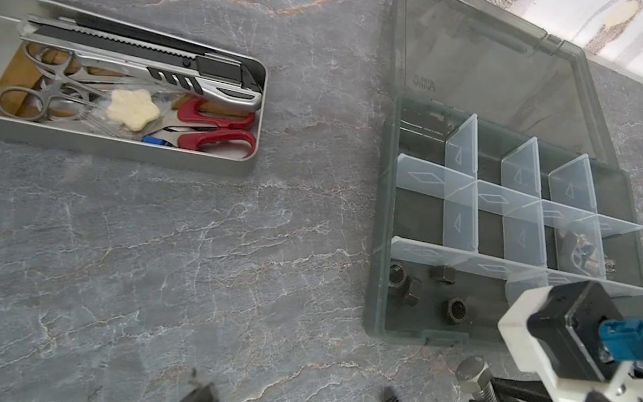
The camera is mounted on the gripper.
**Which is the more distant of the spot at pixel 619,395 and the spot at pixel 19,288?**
The spot at pixel 19,288.

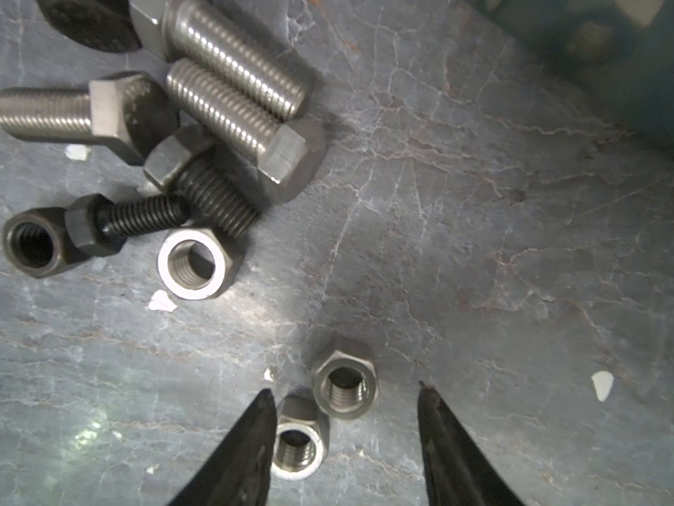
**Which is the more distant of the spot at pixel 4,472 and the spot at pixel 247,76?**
The spot at pixel 4,472.

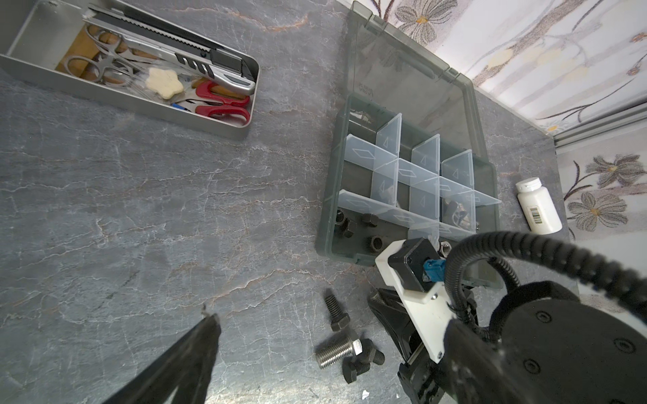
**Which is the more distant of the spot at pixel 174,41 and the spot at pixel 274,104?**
The spot at pixel 274,104.

